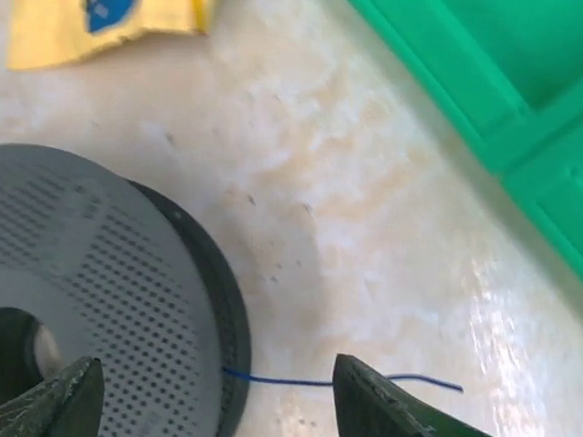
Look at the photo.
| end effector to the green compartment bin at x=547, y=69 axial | 6.0 inches |
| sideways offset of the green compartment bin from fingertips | Right 5.9 inches |
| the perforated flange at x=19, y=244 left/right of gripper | Left |
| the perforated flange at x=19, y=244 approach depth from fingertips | 3.4 inches |
